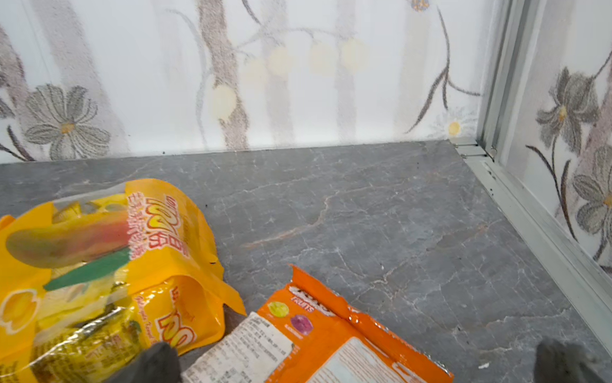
> Does the puffy yellow packet near (x=62, y=293) or the worktop near (x=380, y=227) sit farther from the camera?
the worktop
> Estimate the true distance between the puffy yellow packet near (x=62, y=293) and the worktop near (x=380, y=227). [millimeters]
252 millimeters
> quick q: the orange packet near (x=313, y=381) farther from cam than the surface at (x=424, y=144)? Return a boolean.
false
